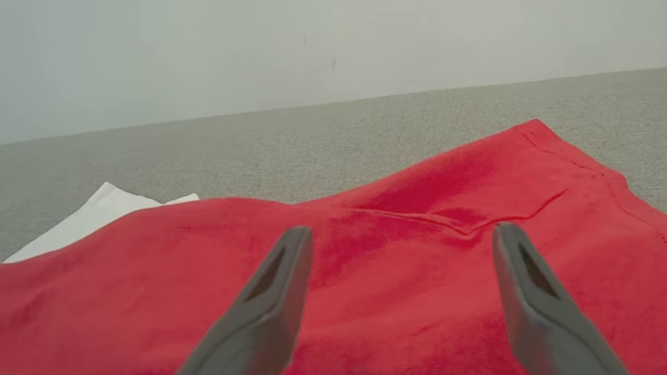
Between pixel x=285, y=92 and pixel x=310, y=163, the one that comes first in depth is pixel x=310, y=163.
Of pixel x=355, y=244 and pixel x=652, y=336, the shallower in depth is pixel x=652, y=336.
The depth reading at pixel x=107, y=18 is 689 mm.
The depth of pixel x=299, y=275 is 98 mm.
